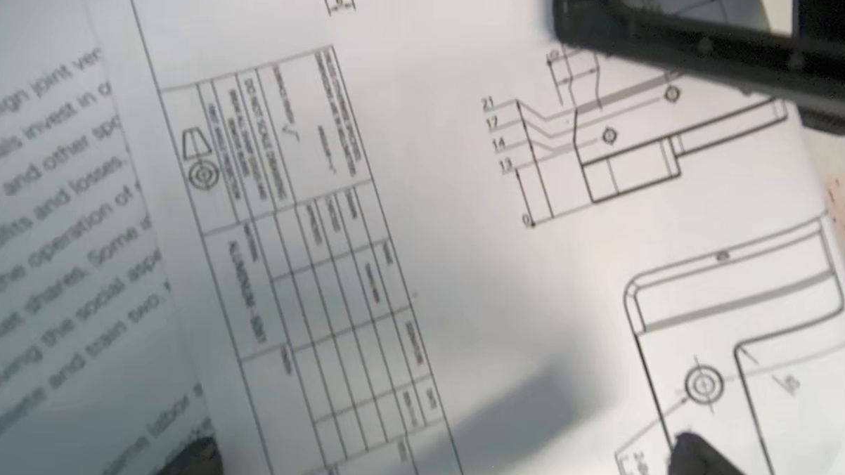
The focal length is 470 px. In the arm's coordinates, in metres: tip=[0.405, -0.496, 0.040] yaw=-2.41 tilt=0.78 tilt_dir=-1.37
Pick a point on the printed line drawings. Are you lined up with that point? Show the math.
Printed line drawings: at (443, 161)
Spot straight below the gripper: (404, 428)
Offset right in the picture ≈ 0.006 m
Offset up in the picture ≈ 0.058 m
Picture right, in the arm's axes = (cos(yaw), sin(yaw)) = (cos(-2.41), sin(-2.41)) = (-0.744, -0.668)
Picture up, in the arm's axes = (-sin(yaw), cos(yaw)) = (0.668, -0.744)
Move = offset right × picture right + offset up × picture up = 0.006 × (-0.744, -0.668) + 0.058 × (0.668, -0.744) = (0.034, -0.047) m
New position = tip + move = (0.405, -0.496) + (0.034, -0.047) = (0.439, -0.543) m
Length of the move = √(0.034² + (-0.047)²) = 0.058 m
Lined up (within 0.02 m)? 0.058 ≥ 0.02, so no
